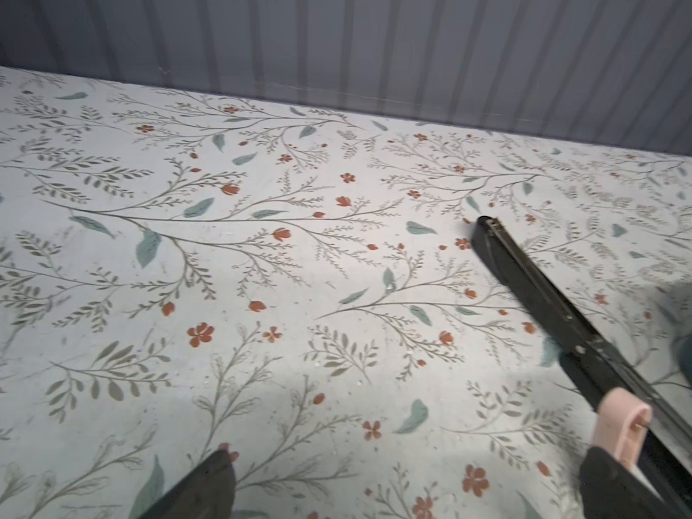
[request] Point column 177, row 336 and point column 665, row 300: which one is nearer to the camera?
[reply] Checking point column 177, row 336 against point column 665, row 300, the one with less depth is point column 177, row 336.
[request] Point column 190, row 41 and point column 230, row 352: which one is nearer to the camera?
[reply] Checking point column 190, row 41 against point column 230, row 352, the one with less depth is point column 230, row 352.
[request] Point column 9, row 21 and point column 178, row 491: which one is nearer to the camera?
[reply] Checking point column 9, row 21 against point column 178, row 491, the one with less depth is point column 178, row 491.
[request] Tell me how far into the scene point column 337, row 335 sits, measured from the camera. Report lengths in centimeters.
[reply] From the viewpoint of this photo, point column 337, row 335 is 26.0 centimeters away.
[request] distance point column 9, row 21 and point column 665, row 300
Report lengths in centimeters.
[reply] The actual distance between point column 9, row 21 and point column 665, row 300 is close to 77.3 centimeters.
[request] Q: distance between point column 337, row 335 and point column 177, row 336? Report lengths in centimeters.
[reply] Measured in 3D, the distance from point column 337, row 335 to point column 177, row 336 is 10.4 centimeters.
